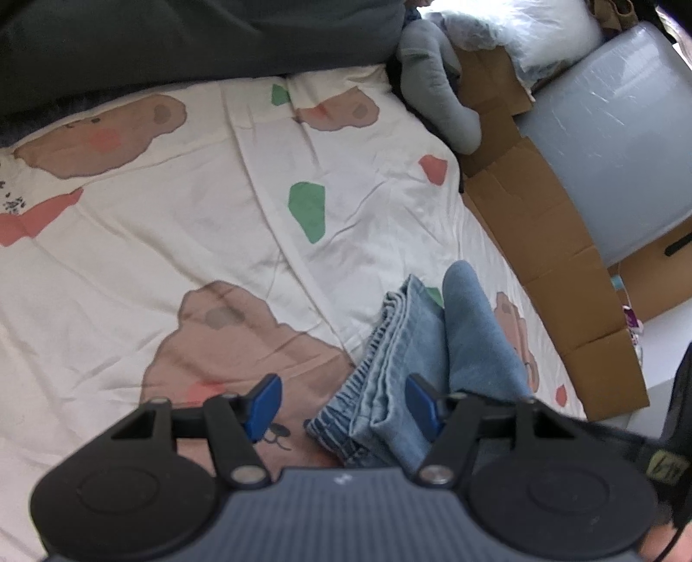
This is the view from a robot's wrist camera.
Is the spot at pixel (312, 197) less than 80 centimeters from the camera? yes
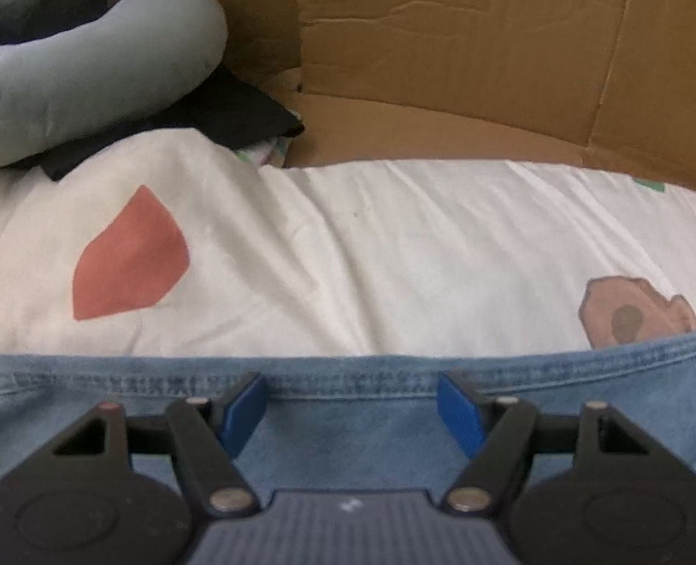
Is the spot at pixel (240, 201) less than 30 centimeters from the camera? yes
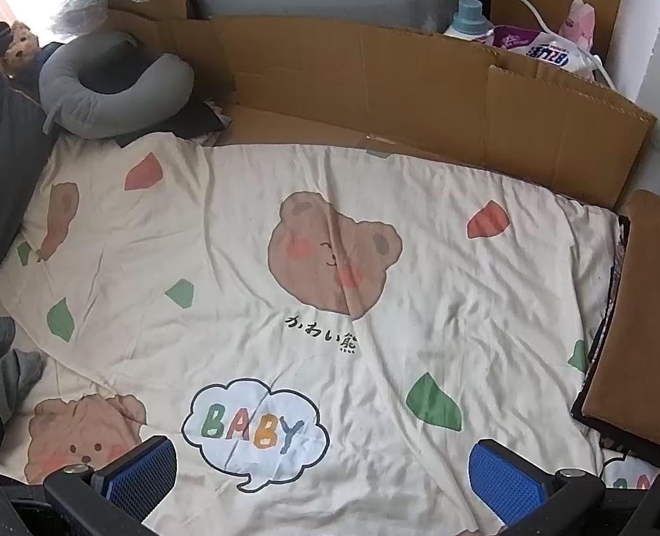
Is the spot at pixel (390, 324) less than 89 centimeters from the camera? yes
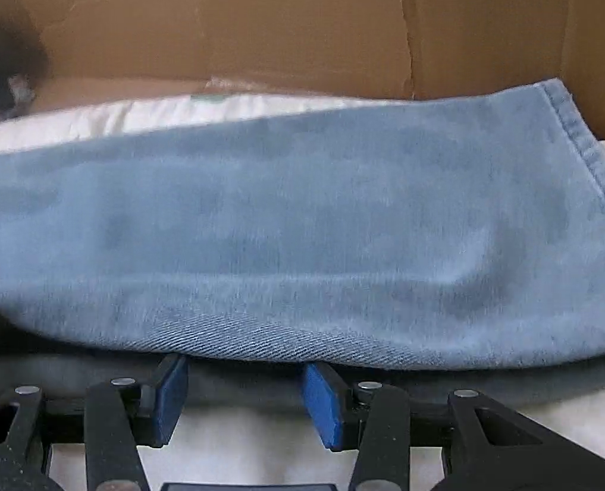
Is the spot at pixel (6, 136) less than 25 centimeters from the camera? no
